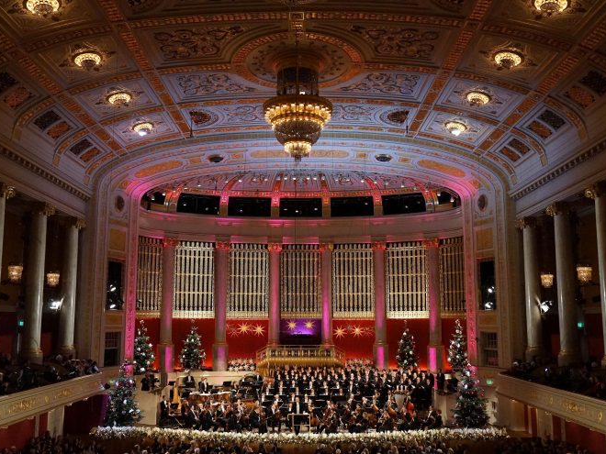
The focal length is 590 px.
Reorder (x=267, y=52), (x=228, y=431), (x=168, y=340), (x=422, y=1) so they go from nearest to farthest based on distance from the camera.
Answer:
(x=422, y=1), (x=267, y=52), (x=228, y=431), (x=168, y=340)

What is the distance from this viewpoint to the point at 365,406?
20526 mm

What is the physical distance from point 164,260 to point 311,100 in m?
18.1

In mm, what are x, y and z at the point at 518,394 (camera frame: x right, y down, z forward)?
(6978, 5446, 19314)

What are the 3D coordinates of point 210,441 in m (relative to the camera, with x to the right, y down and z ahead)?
(-2.71, 6.31, 17.47)

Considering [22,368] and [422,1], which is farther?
[22,368]

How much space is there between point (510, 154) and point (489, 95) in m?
5.48

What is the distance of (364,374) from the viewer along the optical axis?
24793 millimetres

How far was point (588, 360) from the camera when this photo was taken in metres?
19.6

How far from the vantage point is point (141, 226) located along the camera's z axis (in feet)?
95.6

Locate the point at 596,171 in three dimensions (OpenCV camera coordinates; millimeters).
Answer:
(8344, -1593, 16961)

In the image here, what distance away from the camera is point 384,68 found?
605 inches

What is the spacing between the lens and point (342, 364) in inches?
1170

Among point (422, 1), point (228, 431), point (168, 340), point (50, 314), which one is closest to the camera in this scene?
point (422, 1)

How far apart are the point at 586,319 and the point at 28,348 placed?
19.2 m

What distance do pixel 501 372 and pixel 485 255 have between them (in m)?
5.15

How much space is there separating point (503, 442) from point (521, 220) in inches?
330

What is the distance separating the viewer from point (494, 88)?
16.3 m

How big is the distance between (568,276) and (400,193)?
13.1m

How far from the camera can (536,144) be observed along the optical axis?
65.0ft

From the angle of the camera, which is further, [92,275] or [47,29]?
[92,275]

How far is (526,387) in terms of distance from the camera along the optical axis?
18627 millimetres
